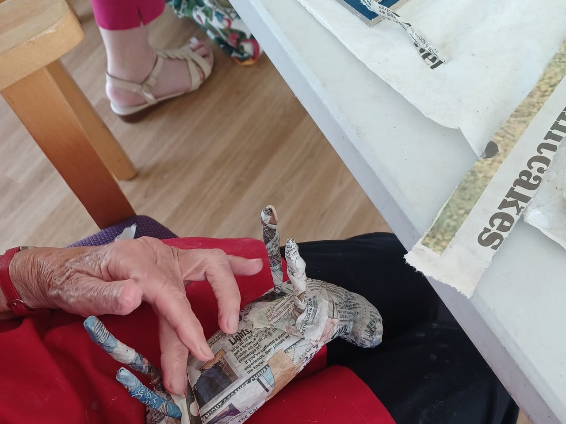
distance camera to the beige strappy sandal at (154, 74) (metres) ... 1.4
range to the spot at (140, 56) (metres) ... 1.4
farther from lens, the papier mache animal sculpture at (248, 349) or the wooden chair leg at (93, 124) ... wooden chair leg
